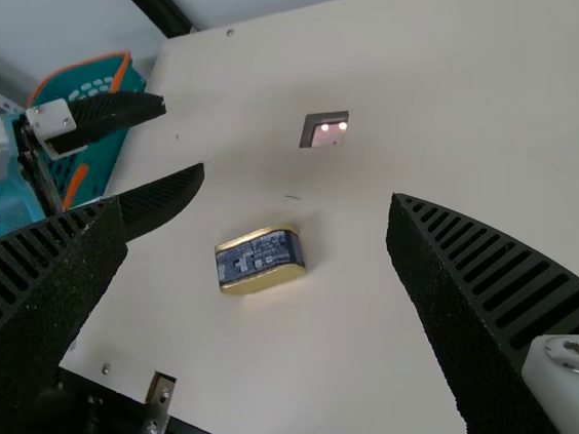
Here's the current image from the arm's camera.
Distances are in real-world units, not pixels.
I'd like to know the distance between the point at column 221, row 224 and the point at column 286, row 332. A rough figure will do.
Roughly 7 in.
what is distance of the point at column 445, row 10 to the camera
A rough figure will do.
Roughly 20 in.
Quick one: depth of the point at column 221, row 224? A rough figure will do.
Roughly 21 in.
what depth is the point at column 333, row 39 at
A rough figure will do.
Roughly 22 in.
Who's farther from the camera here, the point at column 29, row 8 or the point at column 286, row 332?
The point at column 29, row 8.
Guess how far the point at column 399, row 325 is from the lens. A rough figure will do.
Roughly 15 in.
